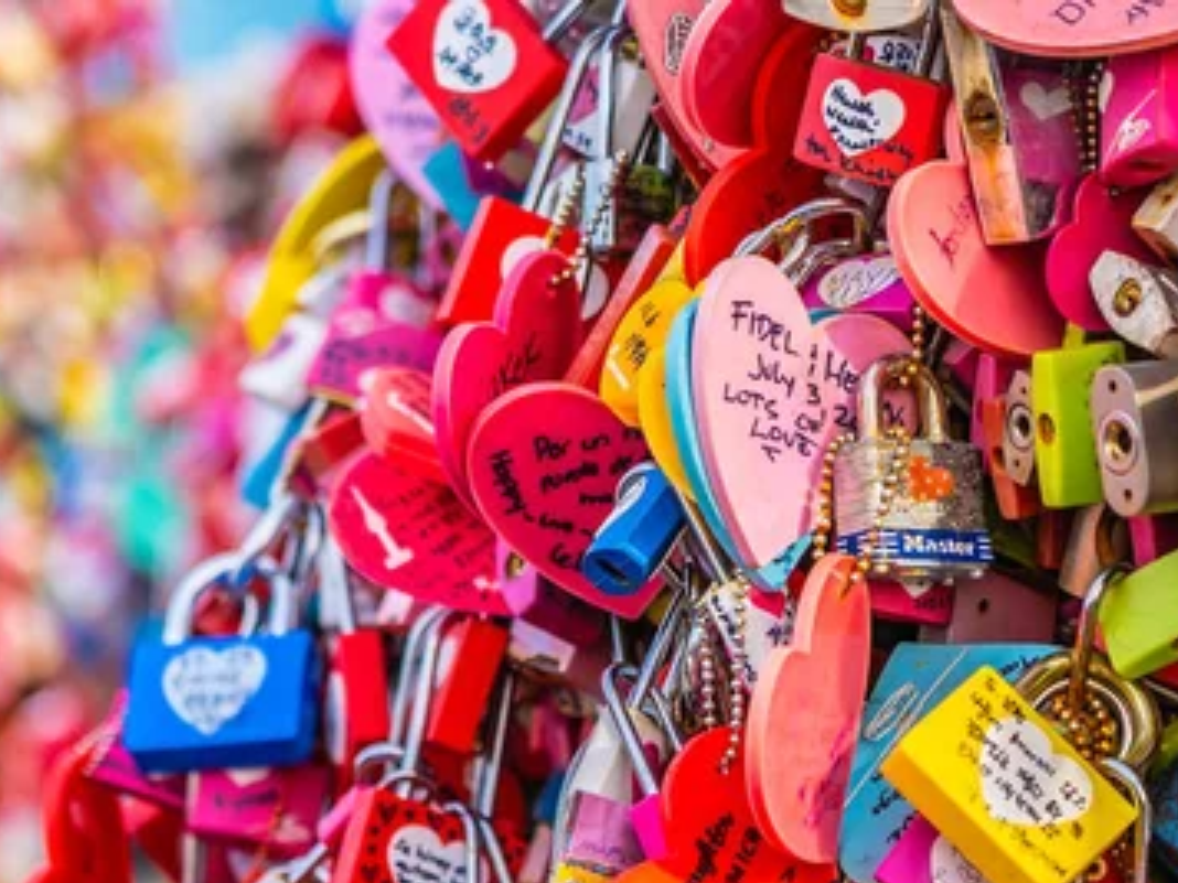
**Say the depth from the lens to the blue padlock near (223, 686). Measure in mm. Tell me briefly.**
Maybe 1081 millimetres.

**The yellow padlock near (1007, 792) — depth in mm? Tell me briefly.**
Around 843 millimetres.

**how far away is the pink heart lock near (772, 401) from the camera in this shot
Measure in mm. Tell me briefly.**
Its depth is about 877 millimetres.

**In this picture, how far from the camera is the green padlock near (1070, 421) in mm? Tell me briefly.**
About 848 millimetres.

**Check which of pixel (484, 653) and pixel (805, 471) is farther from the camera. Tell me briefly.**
I'd go with pixel (484, 653).

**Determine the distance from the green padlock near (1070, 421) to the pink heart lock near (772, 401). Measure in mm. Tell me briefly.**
Looks like 79 millimetres.

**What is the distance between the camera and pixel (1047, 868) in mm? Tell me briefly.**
Around 837 millimetres.

